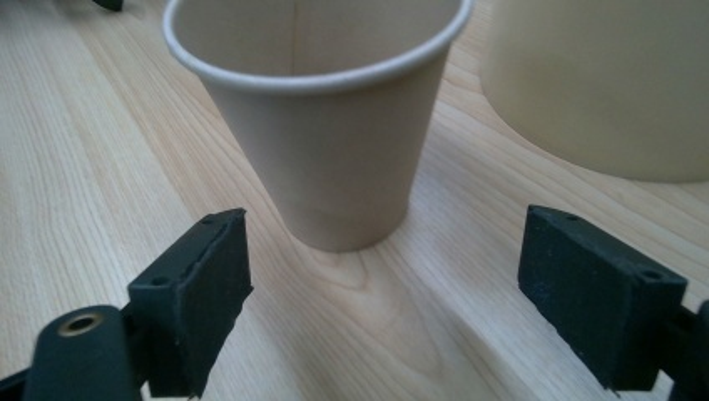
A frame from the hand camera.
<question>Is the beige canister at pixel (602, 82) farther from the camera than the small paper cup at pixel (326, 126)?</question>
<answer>yes</answer>
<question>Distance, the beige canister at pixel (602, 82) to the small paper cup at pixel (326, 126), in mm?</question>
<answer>106 millimetres</answer>
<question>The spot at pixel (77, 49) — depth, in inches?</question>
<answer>9.5 inches</answer>
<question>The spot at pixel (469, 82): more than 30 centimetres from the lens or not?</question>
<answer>no</answer>
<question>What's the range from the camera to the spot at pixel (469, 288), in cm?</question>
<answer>12.7 centimetres</answer>
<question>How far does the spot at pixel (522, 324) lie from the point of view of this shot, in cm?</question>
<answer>11.8 centimetres</answer>
